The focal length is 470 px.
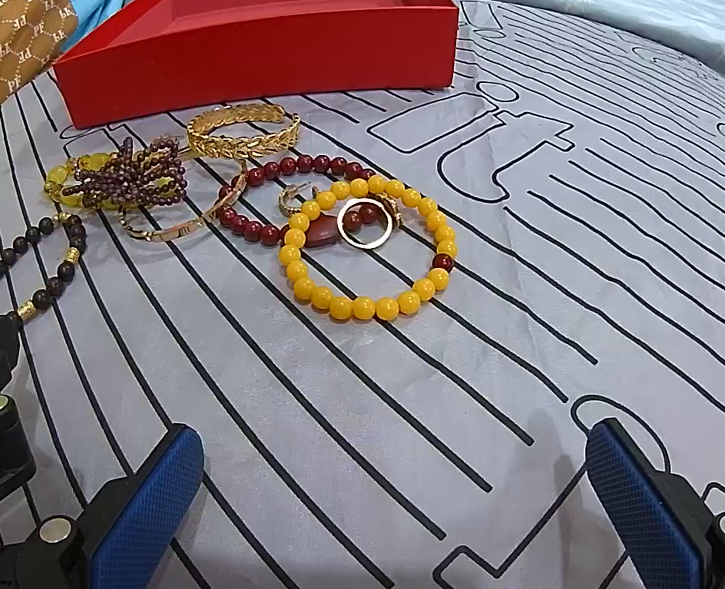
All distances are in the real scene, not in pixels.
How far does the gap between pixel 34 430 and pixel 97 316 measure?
0.164 ft

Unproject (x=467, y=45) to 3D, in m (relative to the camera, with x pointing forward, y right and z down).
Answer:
(0.309, 0.074, -0.183)

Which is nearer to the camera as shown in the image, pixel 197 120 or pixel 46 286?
pixel 46 286

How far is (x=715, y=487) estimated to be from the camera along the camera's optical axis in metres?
0.106

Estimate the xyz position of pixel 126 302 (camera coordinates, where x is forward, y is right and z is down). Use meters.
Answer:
(0.163, -0.089, 0.003)

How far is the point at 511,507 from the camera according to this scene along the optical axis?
0.112 m

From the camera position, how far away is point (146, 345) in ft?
0.495

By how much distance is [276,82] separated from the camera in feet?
0.813

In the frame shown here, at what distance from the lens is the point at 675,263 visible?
0.165 m

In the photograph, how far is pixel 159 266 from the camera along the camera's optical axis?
0.174m

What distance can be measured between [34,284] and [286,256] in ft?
0.386

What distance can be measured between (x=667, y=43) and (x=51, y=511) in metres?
0.589

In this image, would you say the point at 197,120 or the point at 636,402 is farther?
the point at 197,120

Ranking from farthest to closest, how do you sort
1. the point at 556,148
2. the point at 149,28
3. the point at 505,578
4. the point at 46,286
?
the point at 149,28
the point at 556,148
the point at 46,286
the point at 505,578

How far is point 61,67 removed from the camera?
0.219 meters

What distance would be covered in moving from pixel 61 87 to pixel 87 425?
0.711ft

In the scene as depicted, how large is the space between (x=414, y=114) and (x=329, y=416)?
16.9cm

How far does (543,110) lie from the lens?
0.246 metres

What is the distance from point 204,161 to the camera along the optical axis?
8.63 inches

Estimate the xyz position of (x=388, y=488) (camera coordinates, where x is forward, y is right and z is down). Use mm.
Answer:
(118, 6, 51)

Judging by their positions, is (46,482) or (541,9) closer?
(46,482)

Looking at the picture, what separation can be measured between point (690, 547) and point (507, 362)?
0.088 metres

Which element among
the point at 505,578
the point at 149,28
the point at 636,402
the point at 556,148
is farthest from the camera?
the point at 149,28
